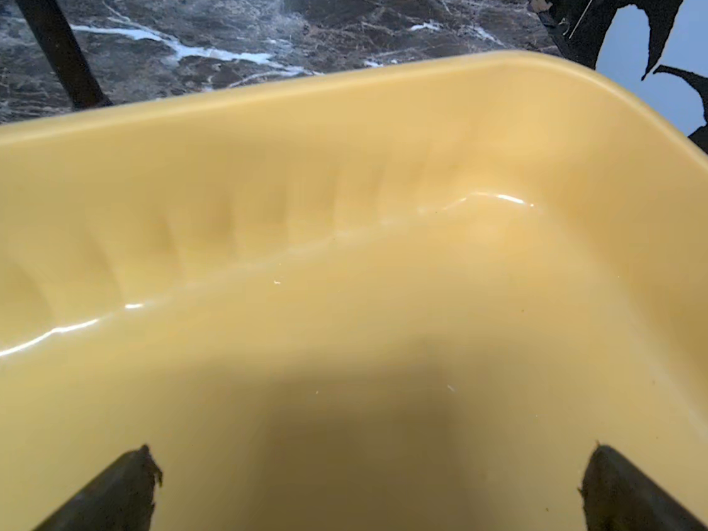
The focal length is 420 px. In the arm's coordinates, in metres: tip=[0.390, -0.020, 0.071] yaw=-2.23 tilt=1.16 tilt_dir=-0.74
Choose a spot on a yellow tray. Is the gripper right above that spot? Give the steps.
Yellow tray: pixel (369, 287)
Going straight down, the gripper lands at: (331, 511)
Offset right in the image ≈ 0.011 m
Offset up in the image ≈ 0.074 m
Image right, in the arm's axes = (cos(yaw), sin(yaw)) = (cos(-2.23), sin(-2.23)) = (-0.612, -0.790)
Image up, in the arm's axes = (-sin(yaw), cos(yaw)) = (0.790, -0.612)
Move = offset right · image right + offset up · image up = 0.011 · (-0.612, -0.790) + 0.074 · (0.790, -0.612) = (0.052, -0.054) m
New position = tip + move = (0.390, -0.020) + (0.052, -0.054) = (0.442, -0.074) m
Length of the move = √(0.052² + (-0.054)²) = 0.075 m
Lined up (within 0.02 m)? 0.075 ≥ 0.02, so no
